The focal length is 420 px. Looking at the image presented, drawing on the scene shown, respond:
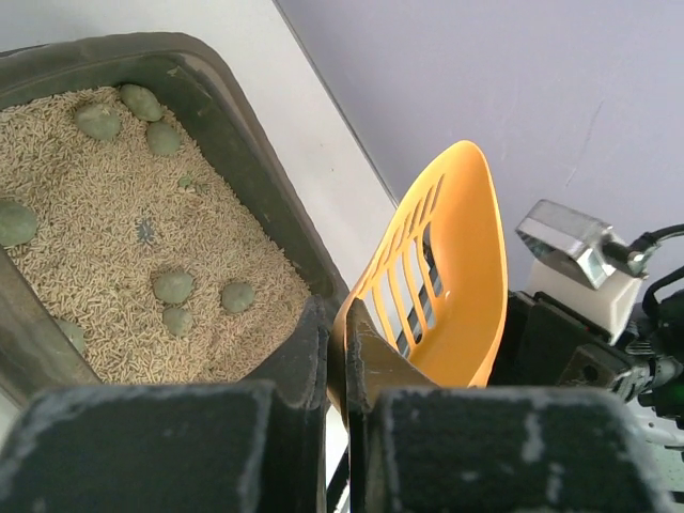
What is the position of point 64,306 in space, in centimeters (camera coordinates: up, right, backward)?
(-3.3, -19.2, -28.2)

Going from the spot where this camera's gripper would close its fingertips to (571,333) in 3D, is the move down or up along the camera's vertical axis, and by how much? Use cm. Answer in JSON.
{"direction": "down", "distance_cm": 2.3}

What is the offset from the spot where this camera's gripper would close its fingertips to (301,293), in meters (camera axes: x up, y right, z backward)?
(-0.020, -0.044, -0.297)

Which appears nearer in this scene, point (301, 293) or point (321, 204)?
point (301, 293)

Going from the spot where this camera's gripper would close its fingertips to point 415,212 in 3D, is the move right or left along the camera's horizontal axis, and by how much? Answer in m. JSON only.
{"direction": "right", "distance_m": 0.032}

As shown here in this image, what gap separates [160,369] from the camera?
32.0cm

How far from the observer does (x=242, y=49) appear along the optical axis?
0.502 metres

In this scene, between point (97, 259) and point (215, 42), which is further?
point (215, 42)

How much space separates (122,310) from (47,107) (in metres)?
0.163

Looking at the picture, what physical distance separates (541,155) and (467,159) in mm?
511

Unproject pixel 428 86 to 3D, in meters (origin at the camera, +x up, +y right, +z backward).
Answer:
(0.258, 0.125, -0.625)

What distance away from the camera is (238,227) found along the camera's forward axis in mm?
415

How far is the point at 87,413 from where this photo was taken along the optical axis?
0.108 feet

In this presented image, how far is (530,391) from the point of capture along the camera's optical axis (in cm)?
3.4

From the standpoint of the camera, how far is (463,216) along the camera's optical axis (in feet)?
0.644

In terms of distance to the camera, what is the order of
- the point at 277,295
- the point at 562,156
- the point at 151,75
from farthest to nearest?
the point at 562,156 > the point at 277,295 > the point at 151,75

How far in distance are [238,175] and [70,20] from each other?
0.189 m

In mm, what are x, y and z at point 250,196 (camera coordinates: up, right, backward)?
(62, -96, -420)

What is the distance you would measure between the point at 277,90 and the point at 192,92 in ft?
0.600

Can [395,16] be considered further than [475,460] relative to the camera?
Yes

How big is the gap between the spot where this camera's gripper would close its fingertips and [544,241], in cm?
12.5

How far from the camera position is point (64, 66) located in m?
0.236

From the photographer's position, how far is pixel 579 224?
0.206 m

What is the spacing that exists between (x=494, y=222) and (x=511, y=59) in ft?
1.542

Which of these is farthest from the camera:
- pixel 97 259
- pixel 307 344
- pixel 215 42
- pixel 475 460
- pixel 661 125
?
pixel 661 125

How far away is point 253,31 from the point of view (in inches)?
20.61
